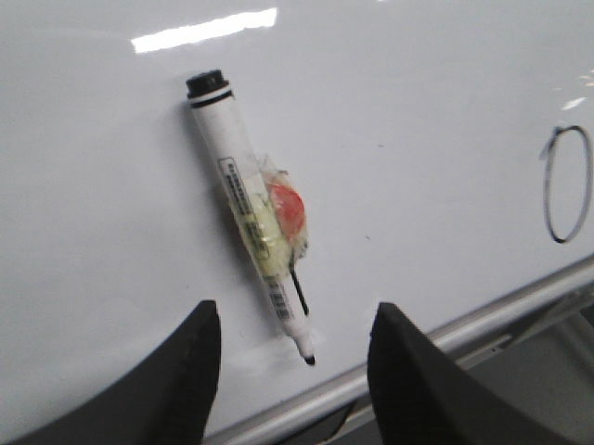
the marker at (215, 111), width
1.5 centimetres

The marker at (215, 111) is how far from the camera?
16.0 centimetres

